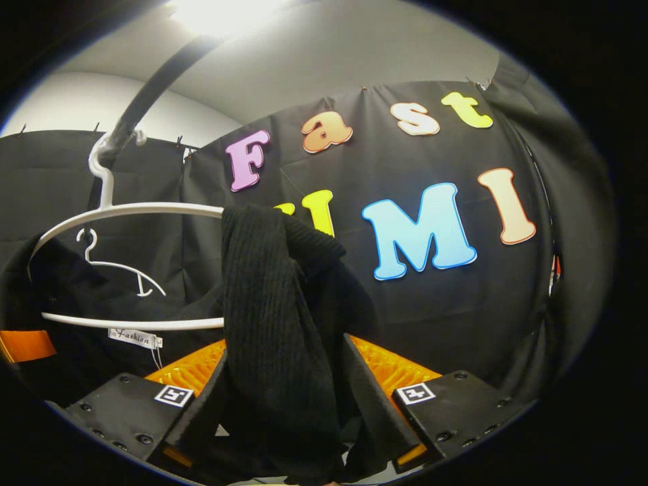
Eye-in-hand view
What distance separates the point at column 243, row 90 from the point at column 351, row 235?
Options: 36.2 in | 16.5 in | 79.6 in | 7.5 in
79.6 in
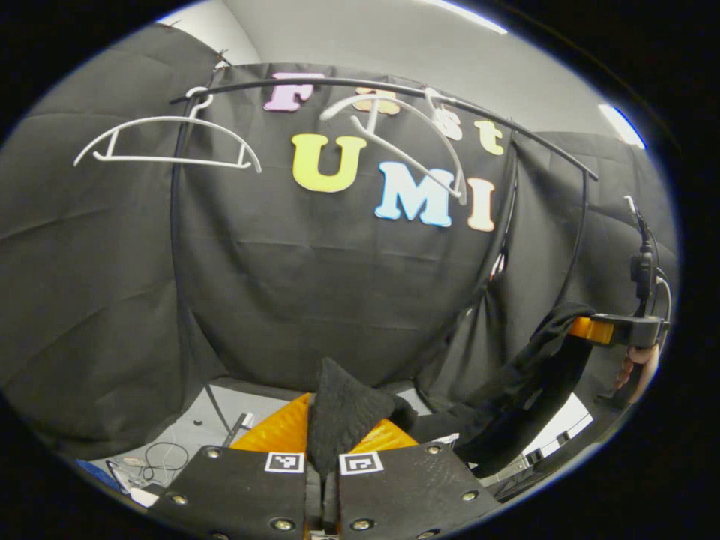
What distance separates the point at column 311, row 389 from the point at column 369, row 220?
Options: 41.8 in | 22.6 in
41.8 in
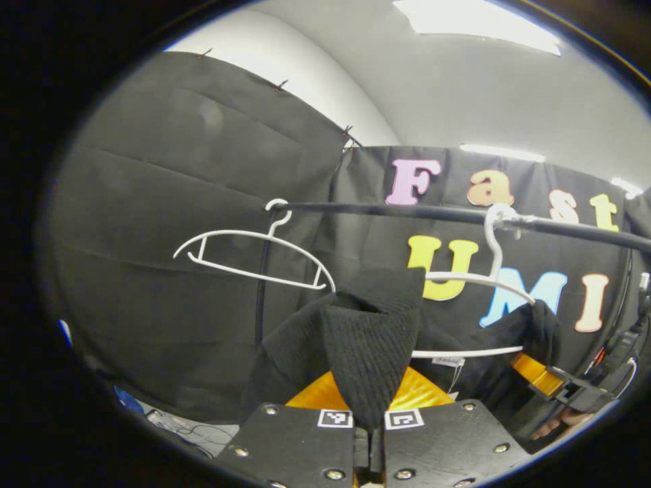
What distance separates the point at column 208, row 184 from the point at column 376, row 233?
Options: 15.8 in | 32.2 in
32.2 in
